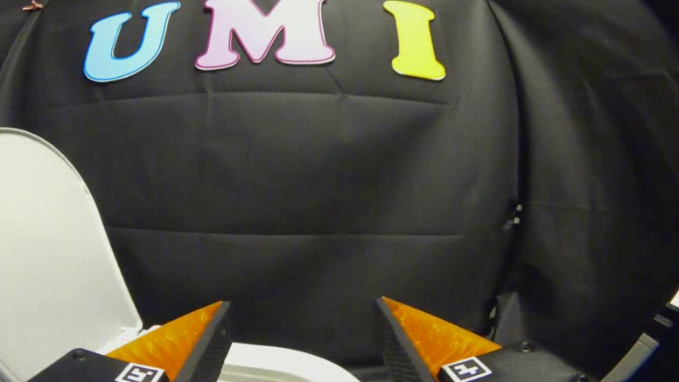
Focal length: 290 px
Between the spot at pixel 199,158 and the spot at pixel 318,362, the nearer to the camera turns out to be the spot at pixel 318,362.
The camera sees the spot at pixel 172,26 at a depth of 0.589 m.
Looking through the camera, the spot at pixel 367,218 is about 0.702 m away.
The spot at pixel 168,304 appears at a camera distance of 0.614 m.
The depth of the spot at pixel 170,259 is 0.615 m.
